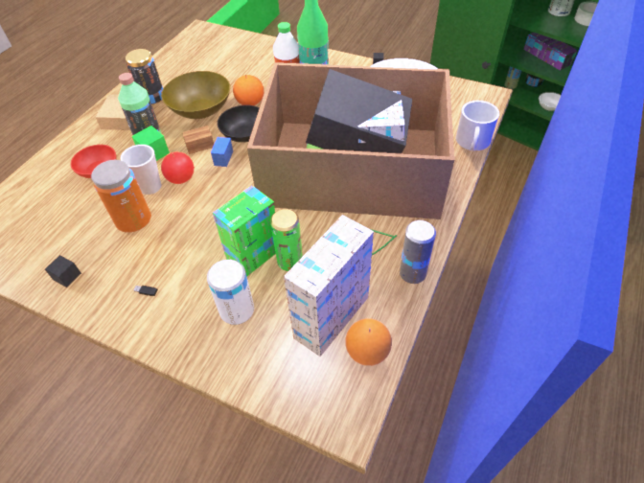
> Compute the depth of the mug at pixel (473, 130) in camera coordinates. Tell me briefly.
116.6 cm.
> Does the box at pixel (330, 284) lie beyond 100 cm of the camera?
no
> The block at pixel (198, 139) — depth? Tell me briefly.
Its depth is about 120.8 cm.
